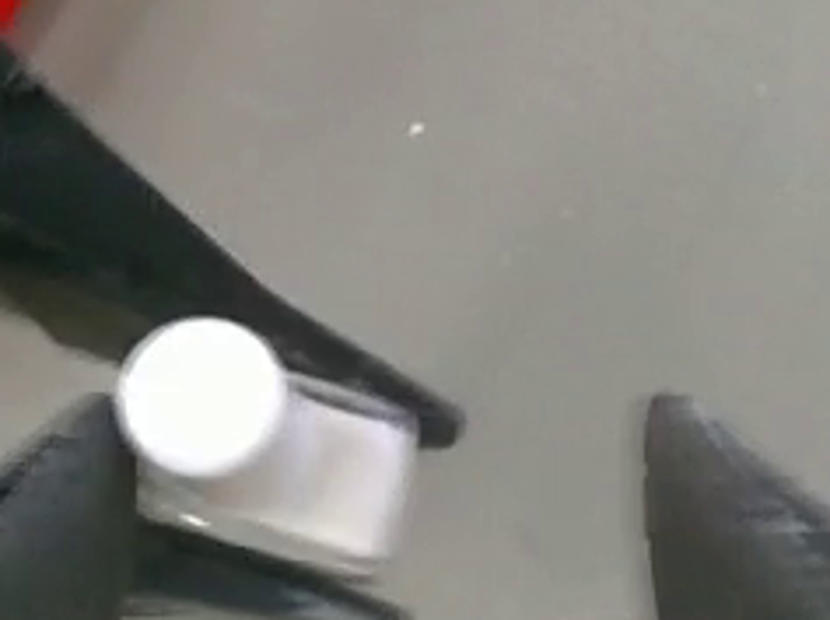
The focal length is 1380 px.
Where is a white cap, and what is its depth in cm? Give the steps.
Location: (204, 383)
Endpoints: (141, 460), (260, 341)
Apparent size = √((260 - 141)² + (460 - 341)²) = 168 px
Actual size ≈ 1.6 cm
Distance = focal length × actual size / apparent size = 1380 × 1.6 / 168 = 13.1 cm
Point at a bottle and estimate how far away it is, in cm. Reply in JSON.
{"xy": [267, 460], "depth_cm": 13.8}
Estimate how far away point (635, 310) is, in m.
0.47
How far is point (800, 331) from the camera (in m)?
0.46
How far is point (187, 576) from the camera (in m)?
0.16
